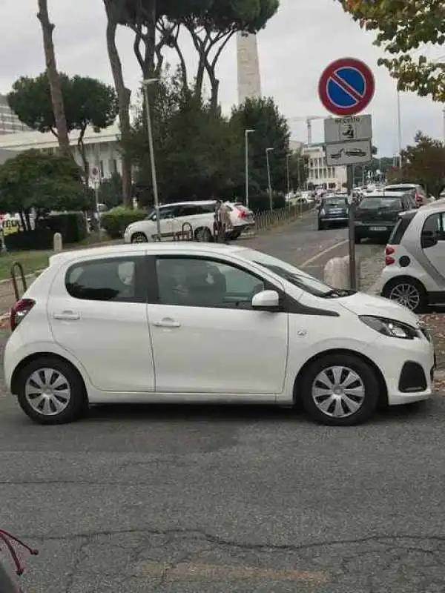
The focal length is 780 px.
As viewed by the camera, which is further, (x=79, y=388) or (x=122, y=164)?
(x=122, y=164)

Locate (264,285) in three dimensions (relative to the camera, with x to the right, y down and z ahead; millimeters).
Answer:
(338, -93, 6320)

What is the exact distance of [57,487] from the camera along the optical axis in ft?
16.6

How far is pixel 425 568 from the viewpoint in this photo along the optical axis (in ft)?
12.0

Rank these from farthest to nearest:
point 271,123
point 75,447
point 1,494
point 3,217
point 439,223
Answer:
point 271,123 → point 3,217 → point 439,223 → point 75,447 → point 1,494

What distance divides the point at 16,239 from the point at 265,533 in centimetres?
3490

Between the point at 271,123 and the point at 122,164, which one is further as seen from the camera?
the point at 271,123

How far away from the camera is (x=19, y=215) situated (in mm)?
38094

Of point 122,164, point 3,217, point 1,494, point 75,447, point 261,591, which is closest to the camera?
point 261,591

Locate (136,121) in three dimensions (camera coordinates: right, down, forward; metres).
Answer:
(-4.76, -9.71, 43.62)

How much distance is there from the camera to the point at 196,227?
100ft

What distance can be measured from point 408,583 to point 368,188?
63.6 meters

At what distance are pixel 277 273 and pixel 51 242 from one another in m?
32.4

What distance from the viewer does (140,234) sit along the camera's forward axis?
3153 cm

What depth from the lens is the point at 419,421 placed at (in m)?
6.25

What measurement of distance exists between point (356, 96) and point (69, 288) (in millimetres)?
4161

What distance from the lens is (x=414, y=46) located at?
10.9 metres

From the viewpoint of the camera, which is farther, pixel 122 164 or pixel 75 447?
pixel 122 164

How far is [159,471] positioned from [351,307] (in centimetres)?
206

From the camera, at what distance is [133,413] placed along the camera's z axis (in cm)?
699

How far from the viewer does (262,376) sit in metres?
6.21

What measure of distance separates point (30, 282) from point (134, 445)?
15583 mm

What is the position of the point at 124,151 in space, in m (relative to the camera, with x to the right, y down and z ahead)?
(-5.40, -7.97, 43.16)
